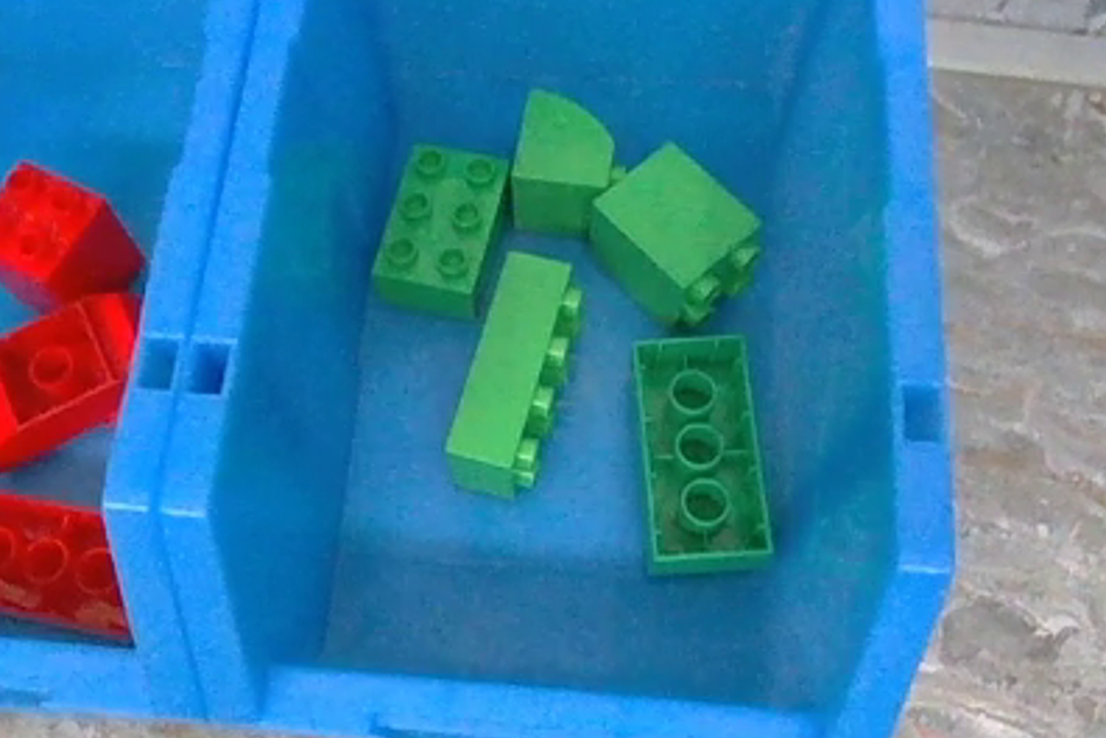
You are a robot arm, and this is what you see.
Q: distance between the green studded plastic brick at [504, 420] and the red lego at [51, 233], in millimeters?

145 mm

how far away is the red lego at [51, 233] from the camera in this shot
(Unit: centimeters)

31.9 cm

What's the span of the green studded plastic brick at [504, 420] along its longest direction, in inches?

2.7 in

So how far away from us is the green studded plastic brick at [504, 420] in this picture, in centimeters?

29.6 cm

